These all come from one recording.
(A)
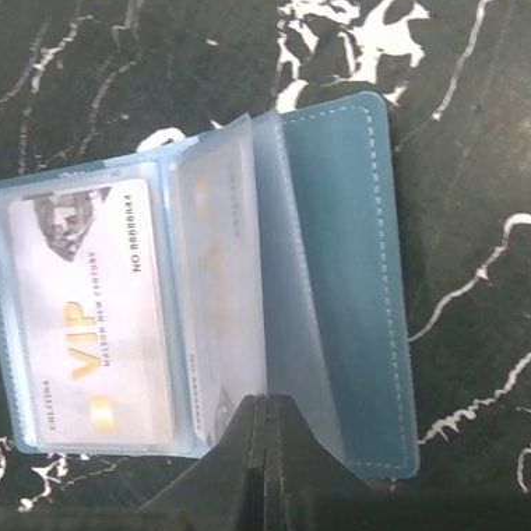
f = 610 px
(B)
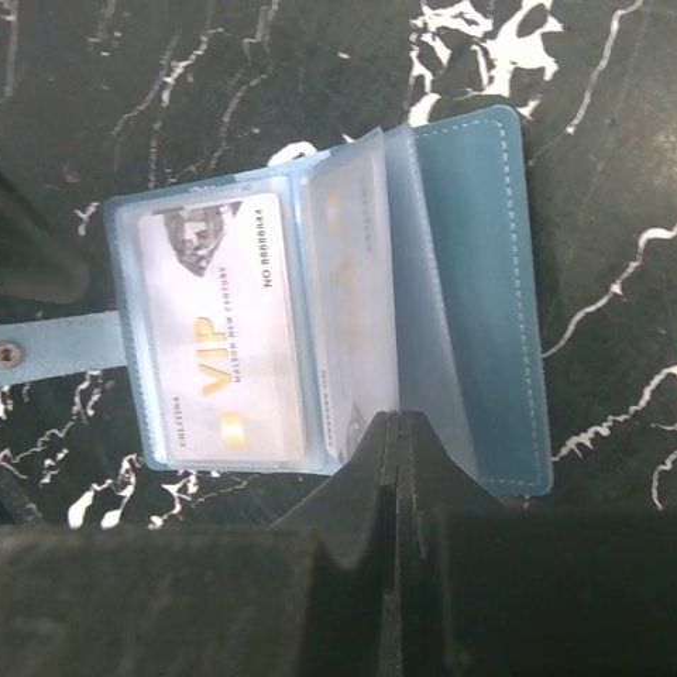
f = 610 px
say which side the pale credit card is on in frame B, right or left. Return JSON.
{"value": "left"}
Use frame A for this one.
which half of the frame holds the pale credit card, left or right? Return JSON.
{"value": "left"}
